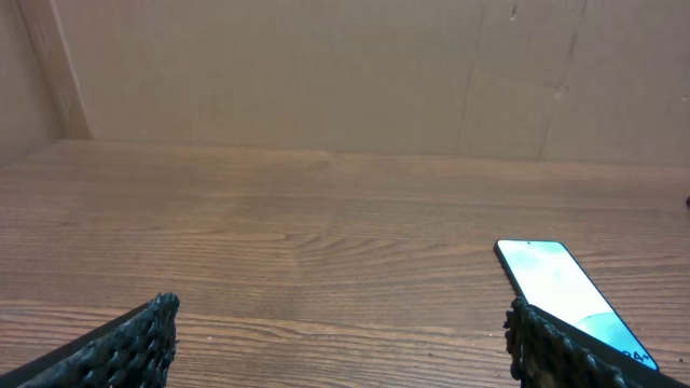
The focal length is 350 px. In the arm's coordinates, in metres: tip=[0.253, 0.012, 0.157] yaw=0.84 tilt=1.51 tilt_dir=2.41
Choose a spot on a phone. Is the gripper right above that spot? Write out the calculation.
Phone: pixel (550, 279)
Spot straight below the gripper: below the image
Gap right in the image ≈ 0.204 m
Gap up in the image ≈ 0.186 m
Image right, in the arm's axes = (cos(yaw), sin(yaw)) = (cos(0.84), sin(0.84)) = (0.667, 0.745)
Image up, in the arm's axes = (-sin(yaw), cos(yaw)) = (-0.745, 0.667)
Move = gap right * image right + gap up * image up = 0.204 * (0.667, 0.745) + 0.186 * (-0.745, 0.667) = (-0.003, 0.276) m
Target = tip + move = (0.253, 0.012) + (-0.003, 0.276) = (0.250, 0.288) m
Distance to move = sqrt((-0.003)^2 + 0.276^2) = 0.276 m
Lined up (within 0.02 m)? 0.276 >= 0.02, so no
